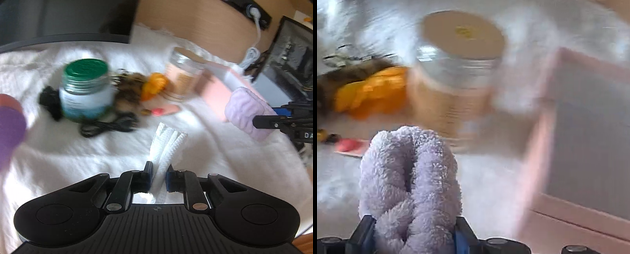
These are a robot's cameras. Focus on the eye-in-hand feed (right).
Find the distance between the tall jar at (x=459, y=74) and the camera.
The tall jar at (x=459, y=74) sits about 26.2 centimeters away.
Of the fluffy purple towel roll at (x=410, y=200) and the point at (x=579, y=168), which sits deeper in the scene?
The point at (x=579, y=168), it's more distant.
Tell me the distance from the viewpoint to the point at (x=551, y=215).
22.2 centimeters or so.
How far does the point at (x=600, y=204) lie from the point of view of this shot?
Close to 30.8 centimeters.
